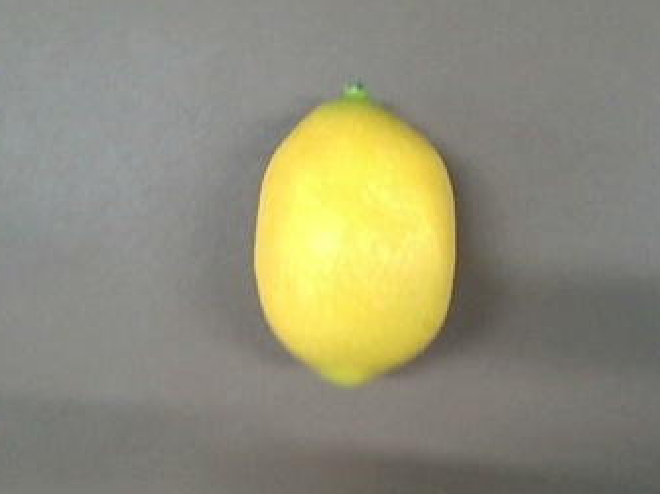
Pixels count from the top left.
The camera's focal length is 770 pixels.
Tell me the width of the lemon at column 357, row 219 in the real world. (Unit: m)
0.059 metres
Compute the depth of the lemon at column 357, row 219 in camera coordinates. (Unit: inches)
8.6 inches
